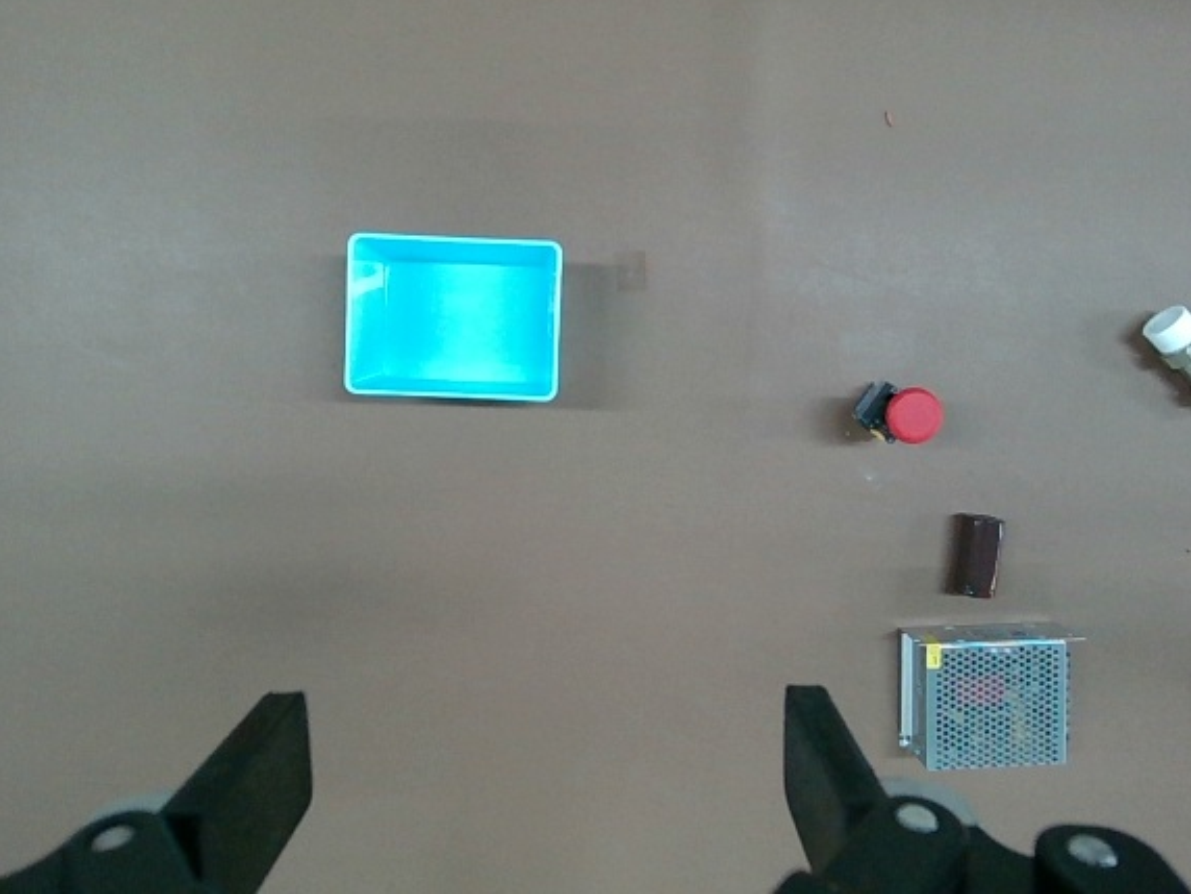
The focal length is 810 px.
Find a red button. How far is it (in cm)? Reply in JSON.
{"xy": [913, 409], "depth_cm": 55.1}
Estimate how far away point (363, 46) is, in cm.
59.9
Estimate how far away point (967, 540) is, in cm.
62.6
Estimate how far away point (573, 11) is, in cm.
60.3
